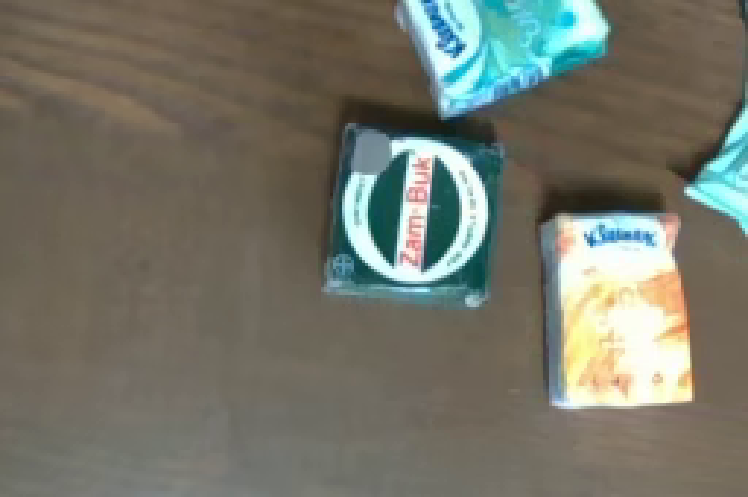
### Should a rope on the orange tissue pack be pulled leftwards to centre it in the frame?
yes

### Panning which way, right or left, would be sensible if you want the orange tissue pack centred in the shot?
right

